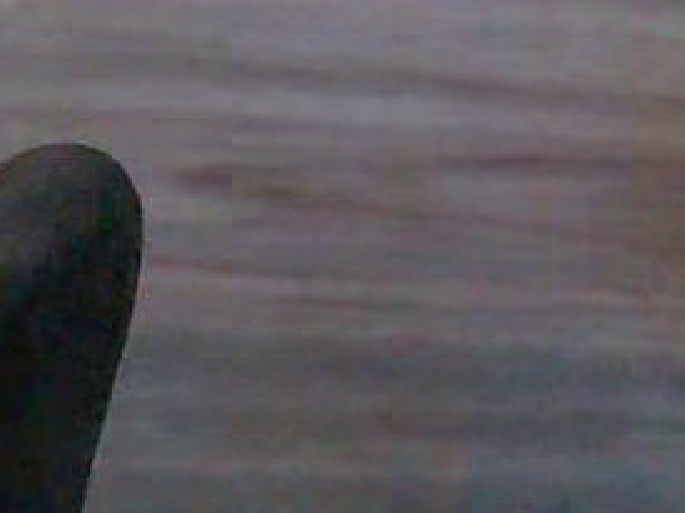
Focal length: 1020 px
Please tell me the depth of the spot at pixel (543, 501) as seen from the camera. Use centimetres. 18.4 cm.
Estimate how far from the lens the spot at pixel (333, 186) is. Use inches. 10.0 in.
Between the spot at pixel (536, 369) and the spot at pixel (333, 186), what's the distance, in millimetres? 73 mm.
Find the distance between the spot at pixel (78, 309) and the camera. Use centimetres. 8.4 cm.
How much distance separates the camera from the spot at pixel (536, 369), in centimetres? 21.1 cm.
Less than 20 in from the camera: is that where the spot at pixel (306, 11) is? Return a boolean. True
